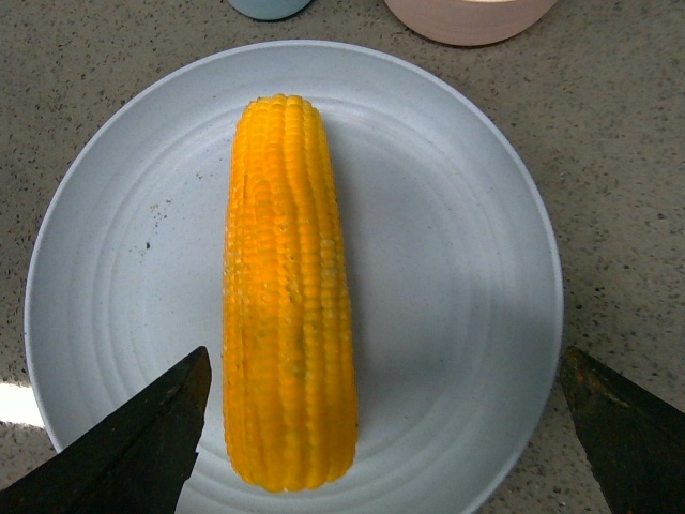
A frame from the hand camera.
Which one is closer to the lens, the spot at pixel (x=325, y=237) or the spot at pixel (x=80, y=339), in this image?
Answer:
spot at pixel (x=325, y=237)
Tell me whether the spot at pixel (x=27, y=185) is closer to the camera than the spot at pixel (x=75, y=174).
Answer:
No.
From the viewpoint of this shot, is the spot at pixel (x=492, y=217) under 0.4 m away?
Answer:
Yes.
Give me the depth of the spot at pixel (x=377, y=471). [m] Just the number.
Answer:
0.176
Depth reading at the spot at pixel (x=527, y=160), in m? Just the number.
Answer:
0.205
